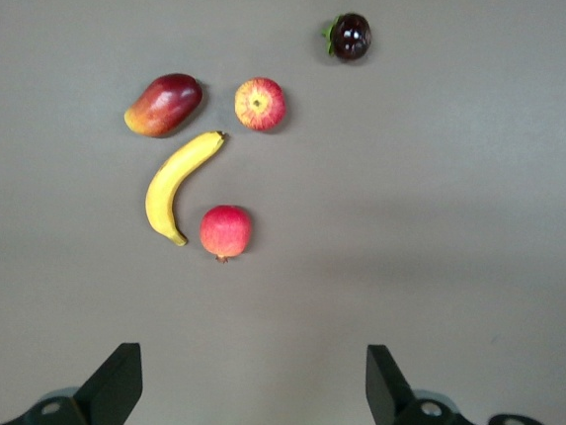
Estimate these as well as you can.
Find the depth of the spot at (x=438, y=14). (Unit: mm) 563 millimeters or so.
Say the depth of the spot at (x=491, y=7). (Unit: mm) The depth is 560 millimeters.
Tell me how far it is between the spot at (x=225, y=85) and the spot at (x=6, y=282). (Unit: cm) Around 50.1 centimeters, point to point.
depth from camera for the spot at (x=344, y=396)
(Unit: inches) Estimated at 26.2 inches.
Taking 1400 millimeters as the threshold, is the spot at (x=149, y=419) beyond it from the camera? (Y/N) N.
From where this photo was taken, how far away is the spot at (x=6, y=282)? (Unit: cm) Close to 64.2 centimeters.
